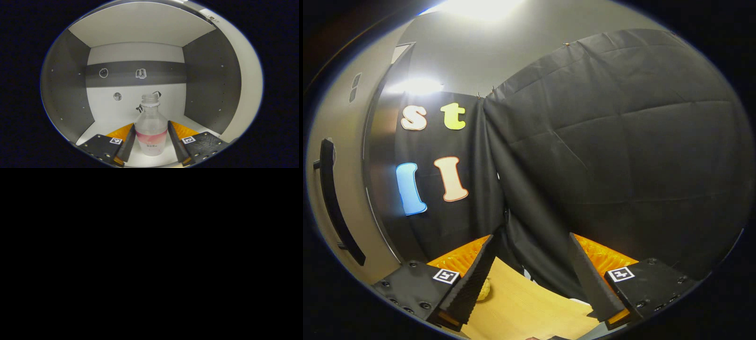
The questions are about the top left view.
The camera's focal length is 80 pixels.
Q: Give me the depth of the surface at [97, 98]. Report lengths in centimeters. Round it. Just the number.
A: 28
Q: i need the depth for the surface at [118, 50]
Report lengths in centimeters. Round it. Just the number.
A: 29
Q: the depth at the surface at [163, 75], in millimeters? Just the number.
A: 337
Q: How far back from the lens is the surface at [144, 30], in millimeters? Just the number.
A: 215
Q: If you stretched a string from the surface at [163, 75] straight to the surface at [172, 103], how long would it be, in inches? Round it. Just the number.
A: 7
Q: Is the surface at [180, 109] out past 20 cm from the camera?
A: yep
